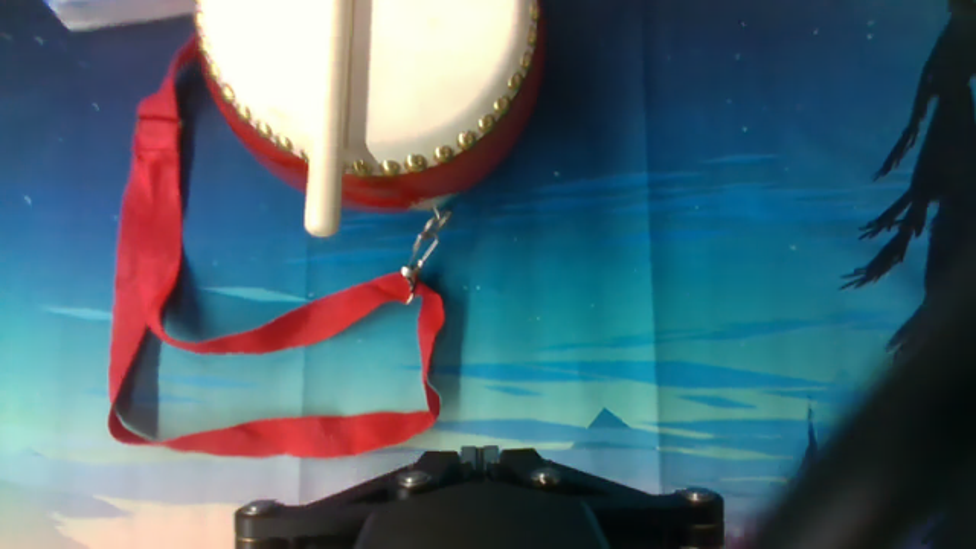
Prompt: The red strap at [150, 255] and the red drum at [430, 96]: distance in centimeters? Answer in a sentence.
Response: The red strap at [150, 255] and the red drum at [430, 96] sit about 20.9 centimeters from each other.

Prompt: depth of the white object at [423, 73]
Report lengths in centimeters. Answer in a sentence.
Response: The white object at [423, 73] has a depth from the camera of 32.3 centimeters.

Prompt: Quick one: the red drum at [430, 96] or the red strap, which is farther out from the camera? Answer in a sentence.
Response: Between the red strap and the red drum at [430, 96], the one lying at greater depth is the red strap.

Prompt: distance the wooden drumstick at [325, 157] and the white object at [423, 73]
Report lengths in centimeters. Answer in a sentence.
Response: The white object at [423, 73] lies at a distance from the wooden drumstick at [325, 157] of about 6.1 centimeters.

